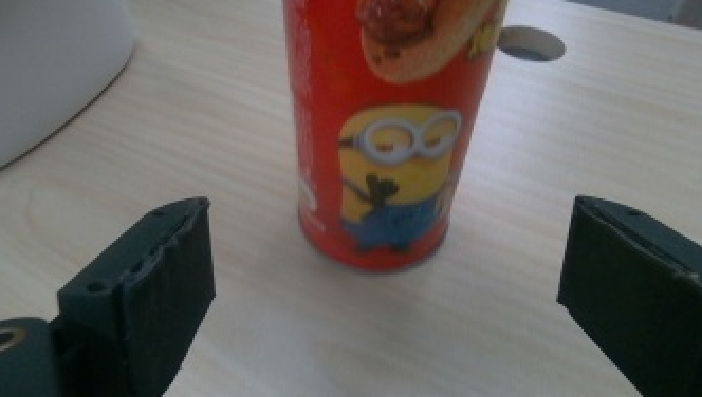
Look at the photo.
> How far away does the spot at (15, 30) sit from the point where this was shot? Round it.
The depth is 8 inches.
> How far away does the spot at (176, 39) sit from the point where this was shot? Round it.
The depth is 12 inches.
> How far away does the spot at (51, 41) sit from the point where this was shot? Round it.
The depth is 9 inches.
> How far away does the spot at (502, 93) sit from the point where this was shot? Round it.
The depth is 11 inches.
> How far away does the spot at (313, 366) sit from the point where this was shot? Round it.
The depth is 7 inches.
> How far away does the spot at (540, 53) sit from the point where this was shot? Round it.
The depth is 13 inches.
